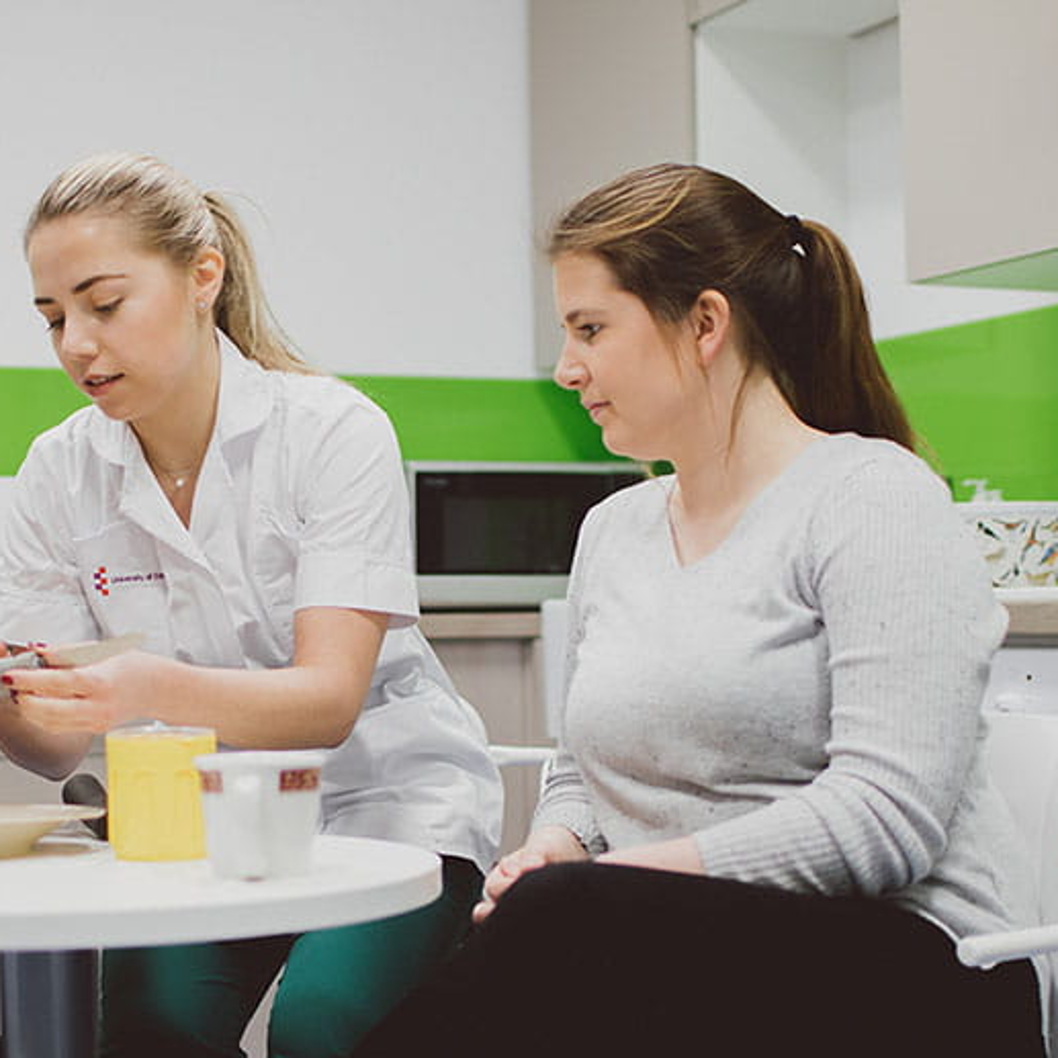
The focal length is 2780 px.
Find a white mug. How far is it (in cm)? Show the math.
Pixel: (260, 811)
Edge pixels: (248, 876), (271, 752)
Apparent span = sqrt((271 - 248)^2 + (876 - 752)^2) = 126 px
Physical span ≈ 10.4 cm
Distance from the camera = focal length * physical span / apparent span = 2780 * 10.4 / 126 = 229.5 cm
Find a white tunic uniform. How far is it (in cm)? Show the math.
Pixel: (254, 582)
Edge pixels: (62, 422), (500, 778)
Apparent span = sqrt((500 - 62)^2 + (778 - 422)^2) = 564 px
Physical span ≈ 62.1 cm
Distance from the camera = focal length * physical span / apparent span = 2780 * 62.1 / 564 = 306.1 cm
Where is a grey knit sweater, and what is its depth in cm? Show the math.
Pixel: (792, 686)
Edge pixels: (580, 543), (1014, 838)
Apparent span = sqrt((1014 - 580)^2 + (838 - 543)^2) = 525 px
Physical span ≈ 47.9 cm
Distance from the camera = focal length * physical span / apparent span = 2780 * 47.9 / 525 = 253.6 cm
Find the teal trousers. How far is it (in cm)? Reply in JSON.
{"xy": [207, 1052], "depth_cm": 288.2}
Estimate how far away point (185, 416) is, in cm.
307.5
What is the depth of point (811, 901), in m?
2.375
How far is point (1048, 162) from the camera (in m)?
3.914
